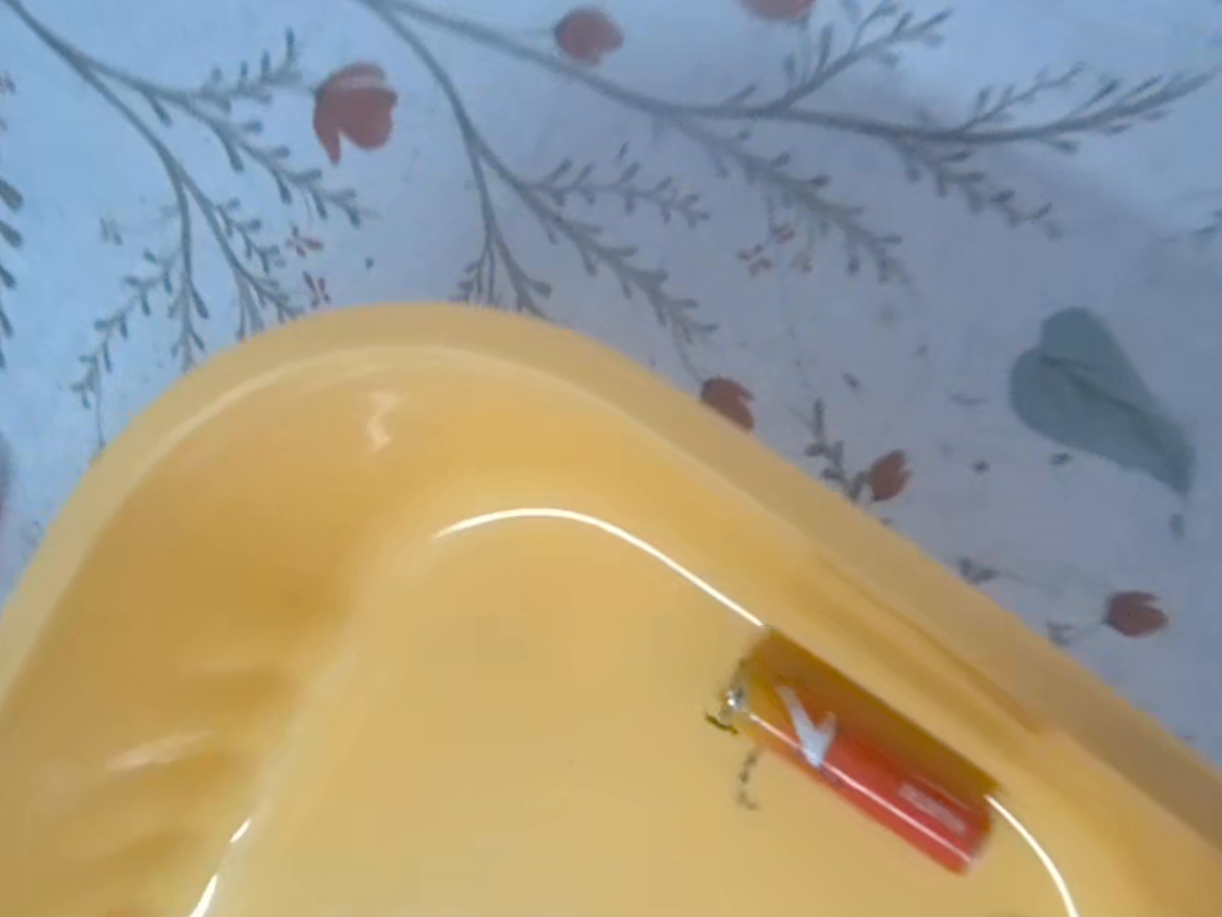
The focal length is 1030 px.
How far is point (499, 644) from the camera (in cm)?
17.4
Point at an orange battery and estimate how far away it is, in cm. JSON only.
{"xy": [791, 699], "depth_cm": 15.8}
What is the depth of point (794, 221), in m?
0.168
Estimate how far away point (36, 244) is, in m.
0.193
